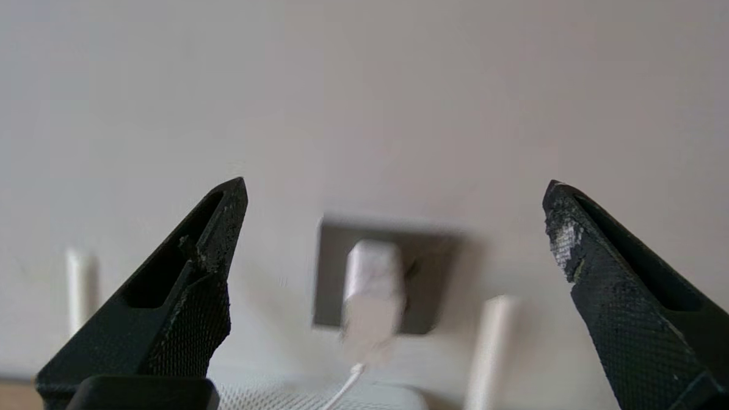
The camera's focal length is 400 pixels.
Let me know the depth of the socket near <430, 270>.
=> 25.7 cm
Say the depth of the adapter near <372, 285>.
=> 21.3 cm
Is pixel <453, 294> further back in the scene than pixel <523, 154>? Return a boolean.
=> true
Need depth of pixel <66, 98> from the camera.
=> 20.6 cm
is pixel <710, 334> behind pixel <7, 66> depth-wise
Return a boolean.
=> false
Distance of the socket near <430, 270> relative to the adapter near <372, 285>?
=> 5.8 cm
